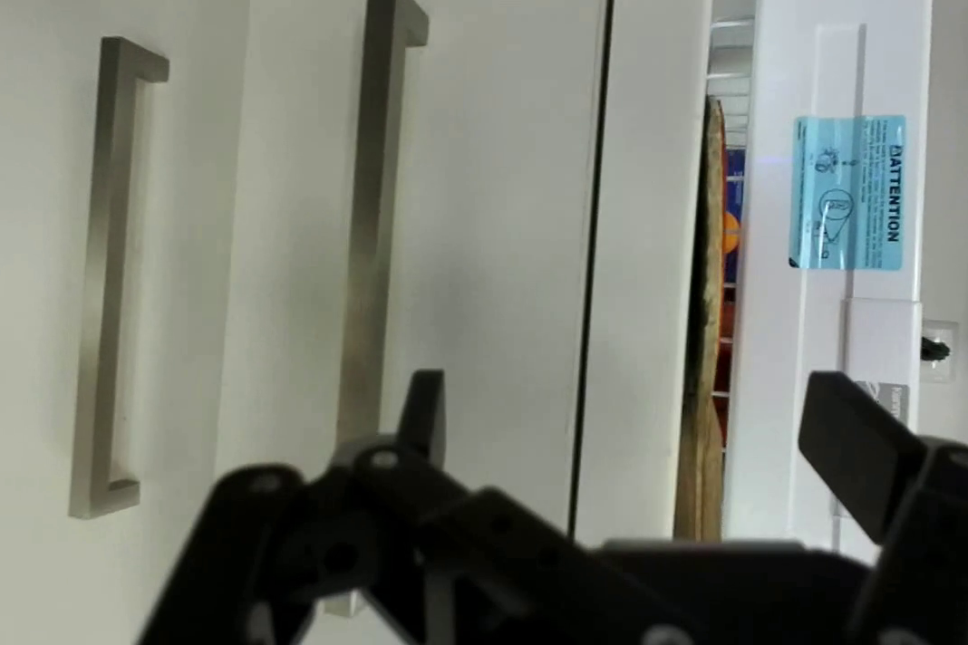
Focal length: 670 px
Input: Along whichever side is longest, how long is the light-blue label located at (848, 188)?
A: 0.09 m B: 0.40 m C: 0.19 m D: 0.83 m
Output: A: 0.09 m
